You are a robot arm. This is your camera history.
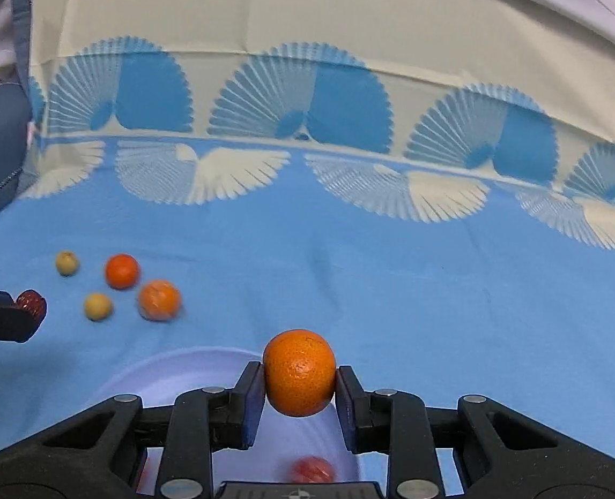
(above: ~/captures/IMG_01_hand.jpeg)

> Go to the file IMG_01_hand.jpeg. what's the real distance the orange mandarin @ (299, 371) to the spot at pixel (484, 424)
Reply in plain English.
Approximately 0.075 meters.
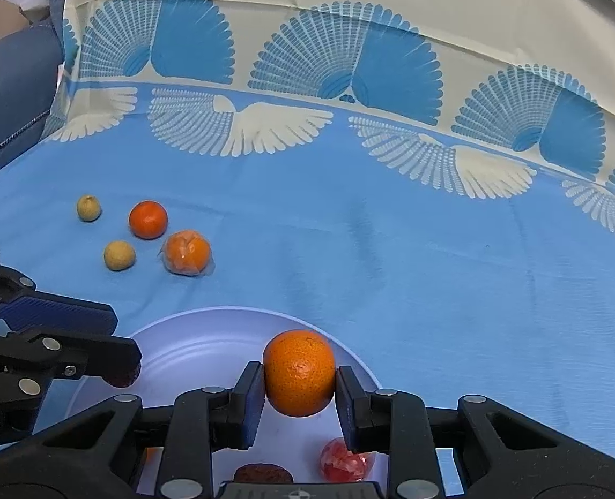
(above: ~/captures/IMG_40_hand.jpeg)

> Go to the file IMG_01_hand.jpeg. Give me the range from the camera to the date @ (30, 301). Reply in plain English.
It's 0.185 meters away.
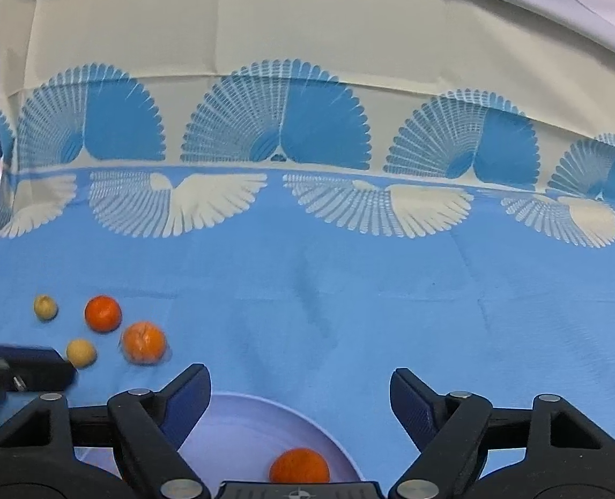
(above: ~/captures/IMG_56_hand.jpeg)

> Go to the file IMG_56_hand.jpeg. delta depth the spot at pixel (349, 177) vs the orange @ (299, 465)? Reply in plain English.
By about 0.373 meters.
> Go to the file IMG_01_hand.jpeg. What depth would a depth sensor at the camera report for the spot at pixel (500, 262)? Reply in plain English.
About 0.434 meters from the camera.
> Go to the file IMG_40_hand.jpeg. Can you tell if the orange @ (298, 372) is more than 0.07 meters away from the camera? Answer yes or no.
Yes.
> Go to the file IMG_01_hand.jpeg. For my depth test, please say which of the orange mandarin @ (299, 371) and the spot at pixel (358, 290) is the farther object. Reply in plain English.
the spot at pixel (358, 290)
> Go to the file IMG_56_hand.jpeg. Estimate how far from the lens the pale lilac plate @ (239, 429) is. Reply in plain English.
0.263 meters.
